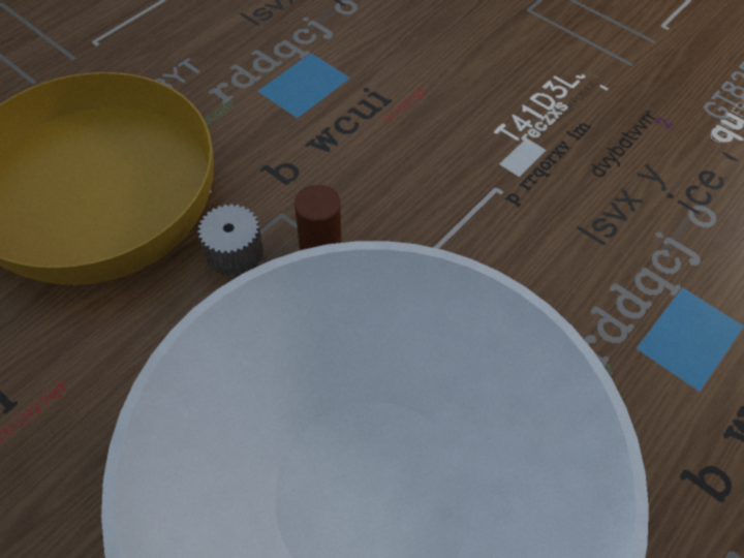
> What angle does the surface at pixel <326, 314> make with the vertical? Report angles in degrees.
about 51°
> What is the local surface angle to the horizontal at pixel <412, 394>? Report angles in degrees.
about 32°
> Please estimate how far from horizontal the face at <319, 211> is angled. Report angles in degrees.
about 0°
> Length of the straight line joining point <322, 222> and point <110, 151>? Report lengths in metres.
about 0.163 meters
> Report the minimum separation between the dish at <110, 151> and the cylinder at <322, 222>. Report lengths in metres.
about 0.057 meters
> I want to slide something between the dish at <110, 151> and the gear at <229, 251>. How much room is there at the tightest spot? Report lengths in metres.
about 0.008 meters
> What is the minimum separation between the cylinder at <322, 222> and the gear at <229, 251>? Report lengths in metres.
about 0.021 meters
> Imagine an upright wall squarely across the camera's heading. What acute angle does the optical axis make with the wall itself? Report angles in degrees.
about 33°
